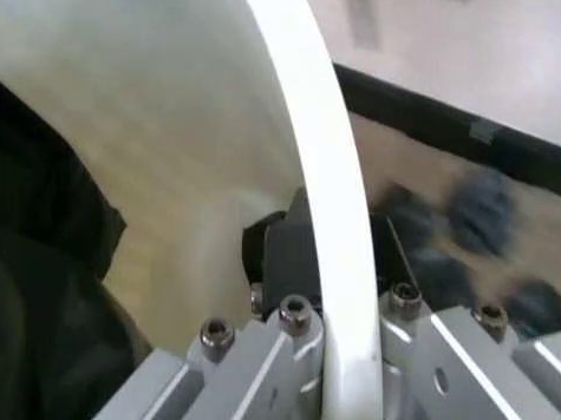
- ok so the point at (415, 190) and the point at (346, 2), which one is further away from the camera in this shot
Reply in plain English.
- The point at (415, 190), by depth.
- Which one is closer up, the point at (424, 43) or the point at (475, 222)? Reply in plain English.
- The point at (424, 43) is closest.
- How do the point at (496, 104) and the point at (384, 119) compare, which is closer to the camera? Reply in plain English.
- The point at (496, 104) is in front.
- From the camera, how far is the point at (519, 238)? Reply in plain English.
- I'd estimate 0.375 meters.
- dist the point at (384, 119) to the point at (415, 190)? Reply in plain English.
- Roughly 0.069 meters in a straight line.
